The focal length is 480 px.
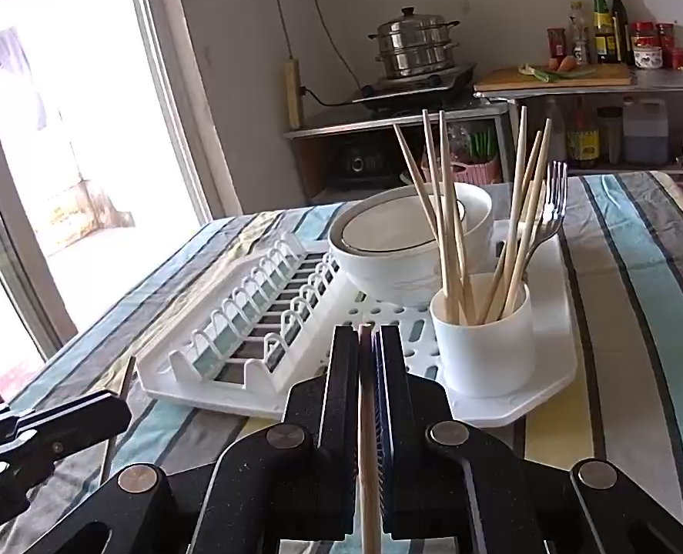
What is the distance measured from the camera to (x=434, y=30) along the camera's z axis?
1.30 metres

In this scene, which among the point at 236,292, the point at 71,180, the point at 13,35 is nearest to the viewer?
the point at 236,292

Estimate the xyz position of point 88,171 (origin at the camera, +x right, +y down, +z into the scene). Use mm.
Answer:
(-2000, -774, 3291)

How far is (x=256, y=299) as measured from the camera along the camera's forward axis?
51.3cm

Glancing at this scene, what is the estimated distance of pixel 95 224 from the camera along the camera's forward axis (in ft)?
11.99

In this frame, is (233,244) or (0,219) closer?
(233,244)

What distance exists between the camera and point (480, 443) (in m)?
0.08

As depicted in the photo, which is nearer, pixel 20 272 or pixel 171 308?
pixel 171 308

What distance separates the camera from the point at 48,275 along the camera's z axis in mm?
989

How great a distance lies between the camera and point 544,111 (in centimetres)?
136.3

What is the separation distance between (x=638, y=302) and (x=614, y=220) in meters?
0.16

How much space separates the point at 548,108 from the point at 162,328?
1.36m

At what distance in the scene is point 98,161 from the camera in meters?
3.10

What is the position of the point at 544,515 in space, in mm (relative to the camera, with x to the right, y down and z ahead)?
(32, 40, 66)

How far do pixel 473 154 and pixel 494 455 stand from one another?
1332 millimetres

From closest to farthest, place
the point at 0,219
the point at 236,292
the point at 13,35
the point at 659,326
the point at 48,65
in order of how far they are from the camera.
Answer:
the point at 659,326 < the point at 236,292 < the point at 0,219 < the point at 13,35 < the point at 48,65

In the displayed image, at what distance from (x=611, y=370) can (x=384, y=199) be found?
0.28 m

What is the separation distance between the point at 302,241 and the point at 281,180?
3.160ft

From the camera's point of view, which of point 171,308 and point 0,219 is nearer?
point 171,308

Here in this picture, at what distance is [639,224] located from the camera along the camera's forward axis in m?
0.45

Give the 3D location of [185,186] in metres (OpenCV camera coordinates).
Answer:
(-0.487, -0.273, 1.404)

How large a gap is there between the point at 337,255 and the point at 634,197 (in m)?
0.39

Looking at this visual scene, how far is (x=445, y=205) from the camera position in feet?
1.07
